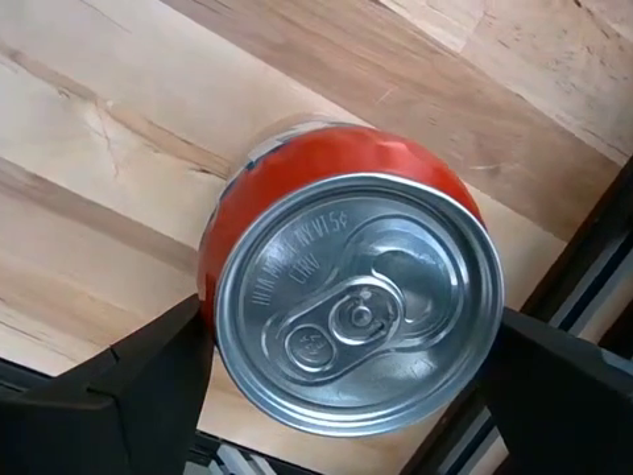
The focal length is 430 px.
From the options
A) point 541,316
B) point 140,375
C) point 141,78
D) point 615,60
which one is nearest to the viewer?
point 140,375

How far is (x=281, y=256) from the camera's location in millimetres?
77

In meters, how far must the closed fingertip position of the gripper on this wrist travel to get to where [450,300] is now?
0.032

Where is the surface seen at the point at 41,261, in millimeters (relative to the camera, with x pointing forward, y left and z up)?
(190, 125, -11)

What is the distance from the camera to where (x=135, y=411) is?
0.210ft

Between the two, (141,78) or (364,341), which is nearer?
(364,341)

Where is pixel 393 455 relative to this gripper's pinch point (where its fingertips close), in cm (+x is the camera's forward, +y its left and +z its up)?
(14.0, -3.7, -10.9)

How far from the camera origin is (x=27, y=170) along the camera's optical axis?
17.8 centimetres

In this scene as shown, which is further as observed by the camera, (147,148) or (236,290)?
(147,148)

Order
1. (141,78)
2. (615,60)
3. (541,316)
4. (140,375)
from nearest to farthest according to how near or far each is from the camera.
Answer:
(140,375), (141,78), (615,60), (541,316)

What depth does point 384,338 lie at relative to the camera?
0.277ft

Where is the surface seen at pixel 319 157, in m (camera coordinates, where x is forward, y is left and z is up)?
(0.078, -0.001, 0.014)

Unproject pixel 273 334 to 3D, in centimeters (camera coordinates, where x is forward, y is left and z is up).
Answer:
(8.1, 0.8, -1.8)

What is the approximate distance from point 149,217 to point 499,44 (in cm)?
17.1

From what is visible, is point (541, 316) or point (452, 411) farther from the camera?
point (452, 411)

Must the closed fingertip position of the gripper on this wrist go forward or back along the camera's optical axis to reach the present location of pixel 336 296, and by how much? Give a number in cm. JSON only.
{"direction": "back", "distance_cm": 2.9}

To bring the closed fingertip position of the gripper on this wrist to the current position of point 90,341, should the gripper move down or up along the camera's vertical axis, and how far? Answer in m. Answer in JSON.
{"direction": "down", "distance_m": 0.032}

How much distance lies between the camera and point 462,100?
0.190 m

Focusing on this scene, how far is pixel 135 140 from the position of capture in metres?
0.179

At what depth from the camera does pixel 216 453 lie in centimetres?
23.4

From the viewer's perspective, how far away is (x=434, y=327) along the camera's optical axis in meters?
0.085

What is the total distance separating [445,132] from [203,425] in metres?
0.193

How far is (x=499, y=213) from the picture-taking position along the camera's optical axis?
0.687 feet

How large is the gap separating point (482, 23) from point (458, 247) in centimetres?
14.3

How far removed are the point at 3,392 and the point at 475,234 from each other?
9.24 inches

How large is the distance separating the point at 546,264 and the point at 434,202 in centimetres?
17.6

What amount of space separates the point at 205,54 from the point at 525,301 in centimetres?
19.7
